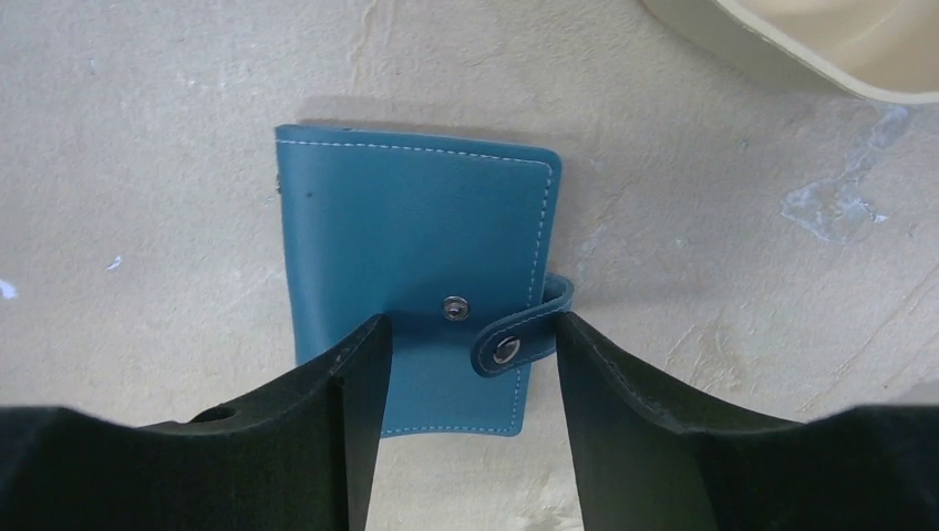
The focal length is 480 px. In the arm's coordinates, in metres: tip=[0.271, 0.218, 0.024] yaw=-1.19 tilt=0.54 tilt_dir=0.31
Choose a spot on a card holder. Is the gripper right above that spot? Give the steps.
Card holder: at (410, 254)
Spot straight below the gripper: (473, 322)
Error right in the image ≈ -0.018 m
Error up in the image ≈ 0.021 m
Image right, in the arm's axes = (cos(yaw), sin(yaw)) = (cos(-1.19), sin(-1.19)) = (0.372, -0.928)
Image up, in the arm's axes = (-sin(yaw), cos(yaw)) = (0.928, 0.372)
Move = error right * image right + error up * image up = -0.018 * (0.372, -0.928) + 0.021 * (0.928, 0.372) = (0.013, 0.025) m
Target = tip + move = (0.271, 0.218) + (0.013, 0.025) = (0.284, 0.243) m
Distance to move = sqrt(0.013^2 + 0.025^2) = 0.028 m
Lined up (within 0.02 m)? 0.028 >= 0.02, so no
